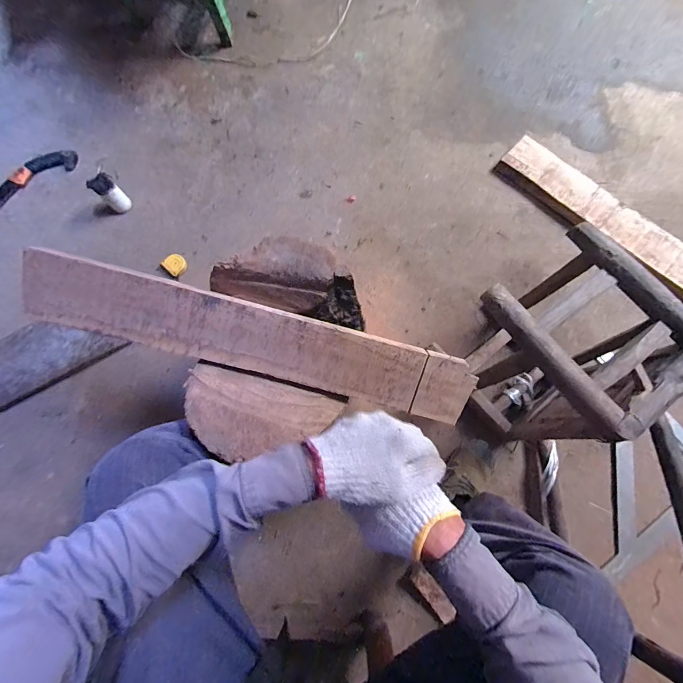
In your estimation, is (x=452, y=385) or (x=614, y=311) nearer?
(x=452, y=385)

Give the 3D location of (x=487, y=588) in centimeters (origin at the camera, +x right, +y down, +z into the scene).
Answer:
(13.0, 22.0, 29.5)

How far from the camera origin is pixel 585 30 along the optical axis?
45.70 inches

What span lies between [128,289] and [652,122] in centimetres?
159.8

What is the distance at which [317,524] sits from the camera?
81.2cm

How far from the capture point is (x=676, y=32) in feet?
3.800

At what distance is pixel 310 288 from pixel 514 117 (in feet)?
3.385

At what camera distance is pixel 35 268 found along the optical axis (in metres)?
0.549

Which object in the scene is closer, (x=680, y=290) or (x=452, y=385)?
(x=452, y=385)

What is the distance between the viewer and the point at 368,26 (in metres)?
1.115

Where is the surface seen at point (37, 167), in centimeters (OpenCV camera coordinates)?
(-92.1, -52.7, 100.4)

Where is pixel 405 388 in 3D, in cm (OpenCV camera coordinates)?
(10.7, 7.8, 55.0)

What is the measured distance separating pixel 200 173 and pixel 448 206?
30.08 inches

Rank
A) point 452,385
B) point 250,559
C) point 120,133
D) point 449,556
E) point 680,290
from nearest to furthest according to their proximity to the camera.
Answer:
1. point 449,556
2. point 452,385
3. point 250,559
4. point 680,290
5. point 120,133

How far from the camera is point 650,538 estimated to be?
774mm

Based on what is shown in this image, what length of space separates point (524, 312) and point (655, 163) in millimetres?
995

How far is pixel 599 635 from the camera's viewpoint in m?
0.322

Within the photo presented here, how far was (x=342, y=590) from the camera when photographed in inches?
30.59

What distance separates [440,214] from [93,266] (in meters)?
0.876

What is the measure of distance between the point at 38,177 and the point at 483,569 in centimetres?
143.5

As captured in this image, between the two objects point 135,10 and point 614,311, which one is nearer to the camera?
point 614,311

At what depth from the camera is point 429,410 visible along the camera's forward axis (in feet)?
1.821

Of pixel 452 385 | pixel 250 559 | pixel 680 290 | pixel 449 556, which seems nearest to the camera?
pixel 449 556
